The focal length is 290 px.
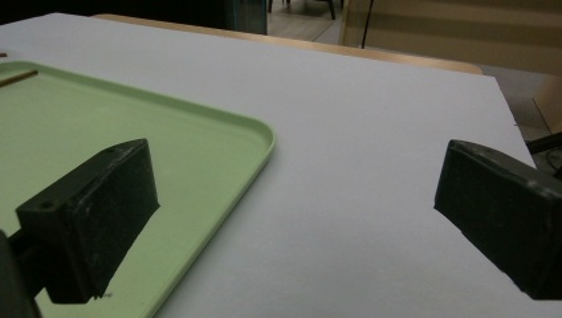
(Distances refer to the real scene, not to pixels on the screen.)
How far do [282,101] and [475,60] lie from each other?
56.02 inches

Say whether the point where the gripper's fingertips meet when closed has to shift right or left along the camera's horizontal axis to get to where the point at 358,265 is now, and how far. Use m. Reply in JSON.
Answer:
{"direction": "right", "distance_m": 0.037}

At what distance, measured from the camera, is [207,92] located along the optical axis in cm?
33.4

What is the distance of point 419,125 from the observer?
28.6 cm

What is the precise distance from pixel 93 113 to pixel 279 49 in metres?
0.276

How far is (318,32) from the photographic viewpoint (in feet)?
7.972

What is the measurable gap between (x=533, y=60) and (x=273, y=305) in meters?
1.666

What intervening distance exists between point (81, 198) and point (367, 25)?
5.117 ft

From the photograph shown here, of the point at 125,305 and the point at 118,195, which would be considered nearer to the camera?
the point at 118,195

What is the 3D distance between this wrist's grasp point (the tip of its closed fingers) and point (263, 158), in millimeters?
112

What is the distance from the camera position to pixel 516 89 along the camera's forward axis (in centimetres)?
182.9

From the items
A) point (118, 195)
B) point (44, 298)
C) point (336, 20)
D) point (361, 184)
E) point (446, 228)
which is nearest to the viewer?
point (118, 195)

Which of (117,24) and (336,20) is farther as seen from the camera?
(336,20)

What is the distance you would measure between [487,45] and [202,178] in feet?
5.094

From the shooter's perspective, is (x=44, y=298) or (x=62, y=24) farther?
(x=62, y=24)

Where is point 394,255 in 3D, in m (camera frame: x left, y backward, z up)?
(-0.069, -0.174, -0.058)

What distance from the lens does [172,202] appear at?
0.200 m

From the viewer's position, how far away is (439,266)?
16.8 cm

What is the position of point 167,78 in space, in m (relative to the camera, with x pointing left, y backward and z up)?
(0.140, -0.358, 0.099)

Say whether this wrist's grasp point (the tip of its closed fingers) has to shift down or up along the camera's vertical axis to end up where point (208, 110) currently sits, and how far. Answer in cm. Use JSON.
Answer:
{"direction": "up", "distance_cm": 5.2}

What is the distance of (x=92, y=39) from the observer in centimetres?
46.8

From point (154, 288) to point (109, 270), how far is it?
9.9cm

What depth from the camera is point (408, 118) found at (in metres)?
0.294

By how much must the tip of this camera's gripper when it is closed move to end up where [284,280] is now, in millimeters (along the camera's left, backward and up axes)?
(7, -49, -62)

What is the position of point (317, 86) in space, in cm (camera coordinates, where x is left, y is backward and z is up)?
(-4.5, -35.0, 8.7)

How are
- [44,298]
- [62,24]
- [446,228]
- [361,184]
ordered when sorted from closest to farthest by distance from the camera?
[44,298] < [446,228] < [361,184] < [62,24]

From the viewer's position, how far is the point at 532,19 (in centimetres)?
119.1
